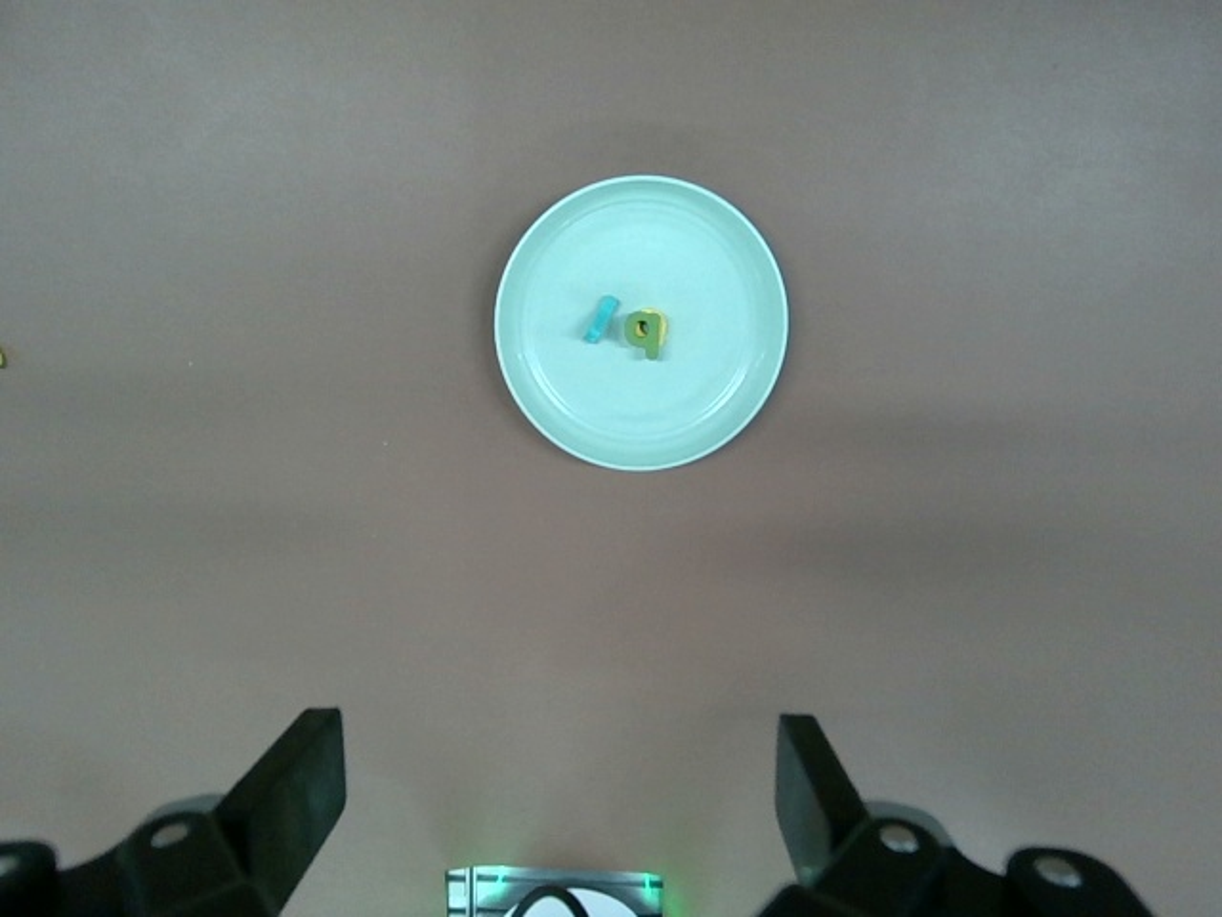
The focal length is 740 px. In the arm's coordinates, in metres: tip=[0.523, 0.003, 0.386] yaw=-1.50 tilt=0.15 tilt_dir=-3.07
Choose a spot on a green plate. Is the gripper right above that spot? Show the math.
Green plate: at (571, 394)
Where the gripper would land: (594, 403)
Offset right in the picture ≈ -0.016 m
Offset up in the picture ≈ 0.007 m
Picture right, in the arm's axes = (cos(yaw), sin(yaw)) = (cos(-1.50), sin(-1.50)) = (0.071, -0.997)
Picture up, in the arm's axes = (-sin(yaw), cos(yaw)) = (0.997, 0.071)
Move = offset right × picture right + offset up × picture up = -0.016 × (0.071, -0.997) + 0.007 × (0.997, 0.071) = (0.006, 0.016) m
Target = tip + move = (0.523, 0.003) + (0.006, 0.016) = (0.529, 0.019) m
Distance to move = √(0.006² + 0.016²) = 0.017 m
Lined up (within 0.02 m)? 0.017 < 0.02, so yes
